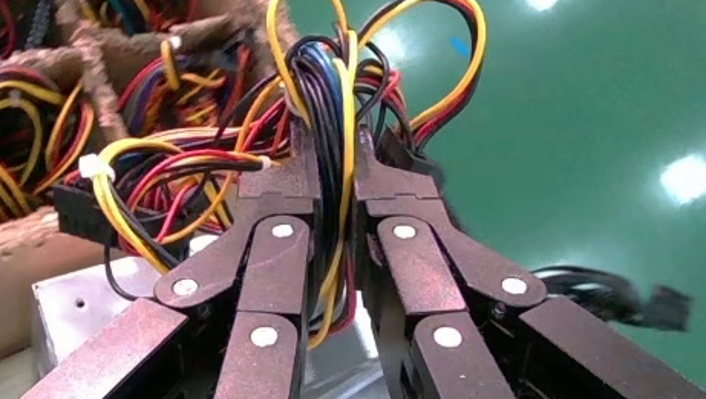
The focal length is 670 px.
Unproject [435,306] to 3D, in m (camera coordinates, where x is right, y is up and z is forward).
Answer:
(0.011, -0.015, 0.097)

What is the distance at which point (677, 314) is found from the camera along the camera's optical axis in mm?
385

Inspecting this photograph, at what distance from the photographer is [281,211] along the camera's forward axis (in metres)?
0.12

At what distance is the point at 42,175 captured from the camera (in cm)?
34.0

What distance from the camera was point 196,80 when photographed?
1.010 feet

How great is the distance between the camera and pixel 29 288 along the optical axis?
1.003 ft

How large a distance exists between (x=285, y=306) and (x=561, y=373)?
3.8 cm

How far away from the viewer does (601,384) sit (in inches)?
3.43

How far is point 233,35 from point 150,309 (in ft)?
1.04

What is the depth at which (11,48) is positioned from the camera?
356 mm

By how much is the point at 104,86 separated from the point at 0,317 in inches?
4.94

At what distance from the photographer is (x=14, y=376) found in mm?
346

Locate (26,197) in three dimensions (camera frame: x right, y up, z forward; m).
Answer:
(-0.163, 0.000, 0.321)

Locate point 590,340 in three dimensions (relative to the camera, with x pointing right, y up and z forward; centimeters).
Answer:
(3.1, -1.8, 9.3)

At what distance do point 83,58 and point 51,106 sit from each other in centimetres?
3.0

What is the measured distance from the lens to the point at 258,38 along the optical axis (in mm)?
383
